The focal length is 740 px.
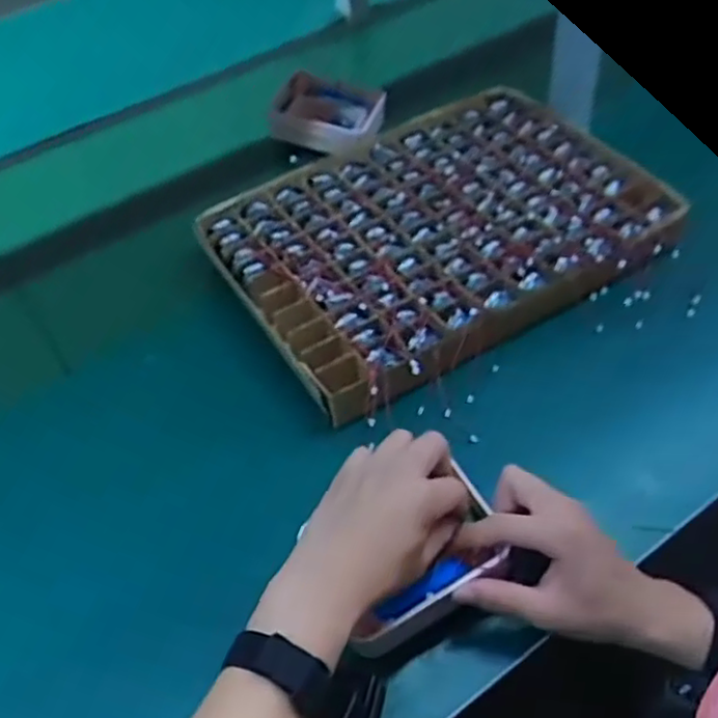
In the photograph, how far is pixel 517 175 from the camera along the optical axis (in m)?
0.803

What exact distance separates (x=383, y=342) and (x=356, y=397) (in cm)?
5.8

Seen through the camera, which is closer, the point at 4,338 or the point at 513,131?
the point at 4,338

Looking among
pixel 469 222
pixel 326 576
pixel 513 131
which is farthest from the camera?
pixel 513 131

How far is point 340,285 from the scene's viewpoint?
2.263ft

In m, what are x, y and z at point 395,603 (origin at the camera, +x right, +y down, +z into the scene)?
(0.025, 0.163, 0.492)

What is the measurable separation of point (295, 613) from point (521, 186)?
0.545m

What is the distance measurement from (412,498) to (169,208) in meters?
0.591

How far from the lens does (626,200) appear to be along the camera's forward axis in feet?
2.521

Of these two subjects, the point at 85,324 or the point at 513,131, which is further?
the point at 513,131

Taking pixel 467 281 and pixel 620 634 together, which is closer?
pixel 620 634

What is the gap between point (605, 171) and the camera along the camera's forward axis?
0.806 m

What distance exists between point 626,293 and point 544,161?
20.6 cm

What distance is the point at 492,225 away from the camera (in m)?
0.750

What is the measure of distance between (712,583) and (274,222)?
1.670 feet

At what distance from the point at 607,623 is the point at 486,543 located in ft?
0.297

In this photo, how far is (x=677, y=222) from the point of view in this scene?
2.450ft

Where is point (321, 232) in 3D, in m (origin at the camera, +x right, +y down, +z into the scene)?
(-0.038, -0.128, 0.747)

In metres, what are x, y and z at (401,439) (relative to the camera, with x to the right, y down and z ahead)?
(0.029, 0.055, 0.508)

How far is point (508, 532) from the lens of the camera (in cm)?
49.3

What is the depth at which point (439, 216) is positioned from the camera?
2.512 feet

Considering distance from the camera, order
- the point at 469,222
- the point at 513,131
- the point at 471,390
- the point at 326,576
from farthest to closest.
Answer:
1. the point at 513,131
2. the point at 469,222
3. the point at 471,390
4. the point at 326,576

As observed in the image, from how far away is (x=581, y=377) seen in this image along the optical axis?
0.689 meters
